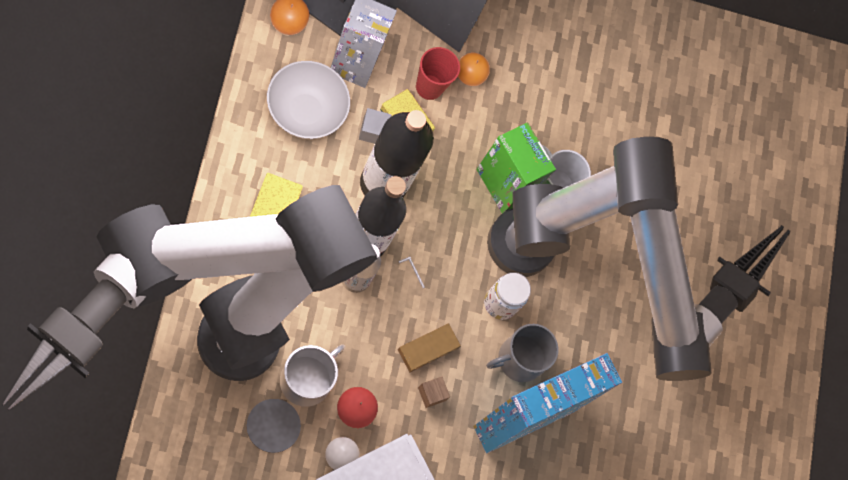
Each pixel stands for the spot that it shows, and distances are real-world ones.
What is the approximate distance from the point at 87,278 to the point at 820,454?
5.847 ft

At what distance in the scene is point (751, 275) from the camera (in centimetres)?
250.3

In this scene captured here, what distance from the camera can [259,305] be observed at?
217.0cm

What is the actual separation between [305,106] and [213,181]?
220mm

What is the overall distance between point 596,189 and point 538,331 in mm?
316

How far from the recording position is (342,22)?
103.73 inches

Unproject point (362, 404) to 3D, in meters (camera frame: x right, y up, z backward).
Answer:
(-0.102, -0.274, -2.376)

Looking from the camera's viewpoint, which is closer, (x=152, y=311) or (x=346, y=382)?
(x=346, y=382)

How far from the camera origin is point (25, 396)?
2.018 meters

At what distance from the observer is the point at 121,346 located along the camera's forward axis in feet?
10.462

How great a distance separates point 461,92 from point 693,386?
685 millimetres

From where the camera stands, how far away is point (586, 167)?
8.388 ft

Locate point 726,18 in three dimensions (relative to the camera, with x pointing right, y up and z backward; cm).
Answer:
(59.6, 43.6, -281.1)

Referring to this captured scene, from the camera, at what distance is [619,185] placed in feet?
7.333

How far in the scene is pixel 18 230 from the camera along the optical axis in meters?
3.220

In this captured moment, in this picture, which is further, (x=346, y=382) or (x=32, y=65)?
(x=32, y=65)

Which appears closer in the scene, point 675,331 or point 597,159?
point 675,331
